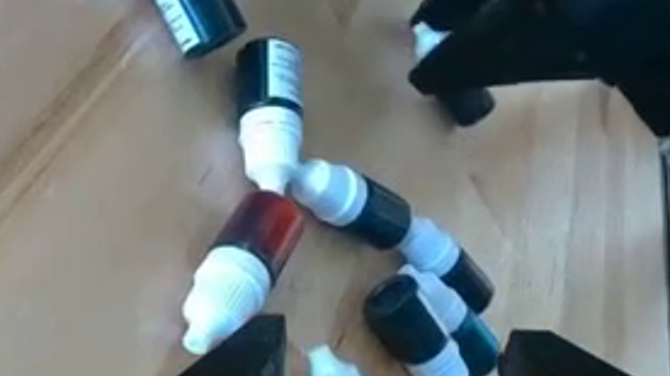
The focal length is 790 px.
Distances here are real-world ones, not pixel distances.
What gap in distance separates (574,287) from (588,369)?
31.5 cm

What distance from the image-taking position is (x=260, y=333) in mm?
98

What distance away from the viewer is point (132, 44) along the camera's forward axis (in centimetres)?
19.8

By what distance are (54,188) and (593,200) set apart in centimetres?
35.9

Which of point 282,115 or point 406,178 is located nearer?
point 282,115

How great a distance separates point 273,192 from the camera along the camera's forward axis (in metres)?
0.205

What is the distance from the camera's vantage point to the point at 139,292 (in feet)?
0.572

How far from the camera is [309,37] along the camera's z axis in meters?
0.266

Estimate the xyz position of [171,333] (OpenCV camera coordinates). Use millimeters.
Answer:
(-37, 33, 177)

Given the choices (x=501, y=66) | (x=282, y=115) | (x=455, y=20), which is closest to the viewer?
(x=282, y=115)

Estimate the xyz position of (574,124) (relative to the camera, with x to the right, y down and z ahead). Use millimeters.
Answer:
(143, -38, 473)

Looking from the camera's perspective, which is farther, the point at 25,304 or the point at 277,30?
the point at 277,30

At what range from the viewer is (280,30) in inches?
10.04

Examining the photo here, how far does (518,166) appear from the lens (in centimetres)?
38.0

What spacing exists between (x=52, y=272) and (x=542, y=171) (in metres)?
0.299

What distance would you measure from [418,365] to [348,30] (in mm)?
125

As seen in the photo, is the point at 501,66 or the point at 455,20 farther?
the point at 455,20

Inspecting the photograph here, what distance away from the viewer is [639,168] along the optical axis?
56.8 centimetres

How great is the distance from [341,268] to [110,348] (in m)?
0.090

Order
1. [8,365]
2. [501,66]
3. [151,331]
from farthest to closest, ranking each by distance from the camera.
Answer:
[501,66]
[151,331]
[8,365]

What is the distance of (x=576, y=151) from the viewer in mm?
462

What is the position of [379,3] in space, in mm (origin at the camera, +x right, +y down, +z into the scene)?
(18, -74, 317)
